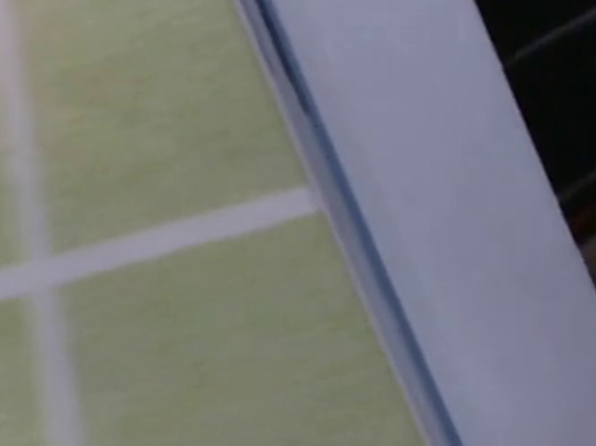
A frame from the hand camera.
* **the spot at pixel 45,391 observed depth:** 13.9 cm
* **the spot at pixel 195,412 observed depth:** 13.9 cm
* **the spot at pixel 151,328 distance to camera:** 14.1 cm
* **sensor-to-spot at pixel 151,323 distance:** 14.1 cm
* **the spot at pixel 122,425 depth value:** 13.9 cm
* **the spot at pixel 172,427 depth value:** 13.9 cm
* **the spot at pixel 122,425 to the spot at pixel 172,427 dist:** 0.7 cm
